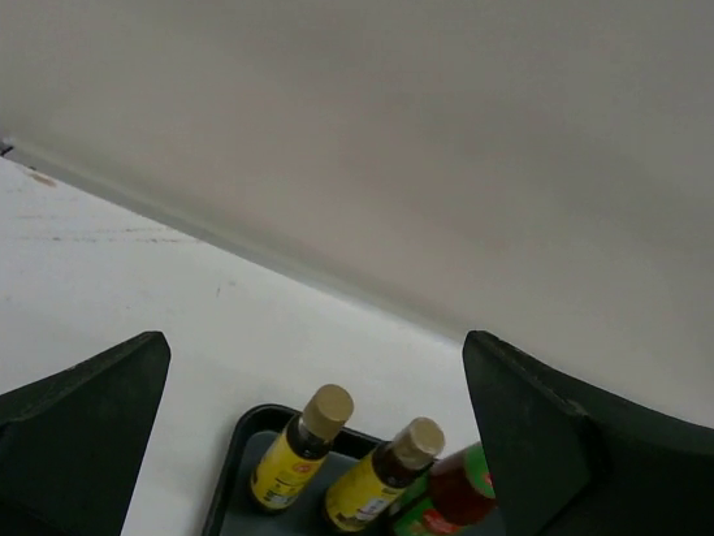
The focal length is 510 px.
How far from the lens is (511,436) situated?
0.367 ft

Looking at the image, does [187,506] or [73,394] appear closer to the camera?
[73,394]

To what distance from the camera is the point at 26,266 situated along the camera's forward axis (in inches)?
18.72

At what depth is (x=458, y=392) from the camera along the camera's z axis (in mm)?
605

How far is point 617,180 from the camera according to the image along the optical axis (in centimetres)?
50.8

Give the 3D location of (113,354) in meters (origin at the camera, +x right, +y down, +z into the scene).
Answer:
(-0.058, 0.021, 0.118)

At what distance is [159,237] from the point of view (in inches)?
22.63

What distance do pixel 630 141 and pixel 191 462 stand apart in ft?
1.597

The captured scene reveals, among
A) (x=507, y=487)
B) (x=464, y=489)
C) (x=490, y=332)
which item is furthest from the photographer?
(x=490, y=332)

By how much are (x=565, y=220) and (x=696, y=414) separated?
37.8 cm

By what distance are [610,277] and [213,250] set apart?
0.456 m

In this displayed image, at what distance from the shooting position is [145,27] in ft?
1.602

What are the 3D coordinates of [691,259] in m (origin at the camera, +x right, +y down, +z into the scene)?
(0.352, -0.008, 0.550)

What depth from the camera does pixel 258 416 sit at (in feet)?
1.478

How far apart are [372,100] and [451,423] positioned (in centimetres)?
35.4

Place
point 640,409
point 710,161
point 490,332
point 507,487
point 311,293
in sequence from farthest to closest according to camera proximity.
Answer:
point 490,332 → point 311,293 → point 710,161 → point 507,487 → point 640,409

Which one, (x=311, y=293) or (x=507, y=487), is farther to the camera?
(x=311, y=293)

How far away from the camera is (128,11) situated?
48.1 centimetres

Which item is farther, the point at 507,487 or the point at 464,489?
the point at 464,489

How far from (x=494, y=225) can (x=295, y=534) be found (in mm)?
370

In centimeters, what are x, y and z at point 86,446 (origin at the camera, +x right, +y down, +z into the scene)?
(-5.5, 3.7, 9.9)

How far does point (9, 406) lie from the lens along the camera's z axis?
86mm

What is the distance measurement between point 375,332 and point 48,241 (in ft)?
1.224
